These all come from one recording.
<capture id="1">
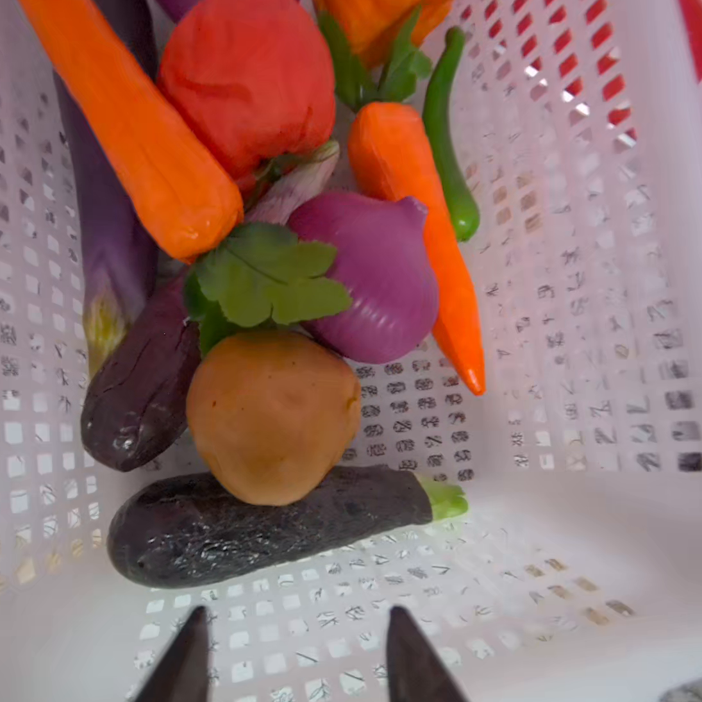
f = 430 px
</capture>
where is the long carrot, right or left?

left

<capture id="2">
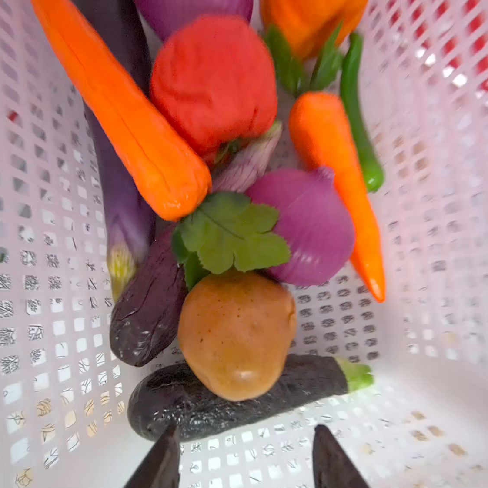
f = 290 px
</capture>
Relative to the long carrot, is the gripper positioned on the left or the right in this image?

left

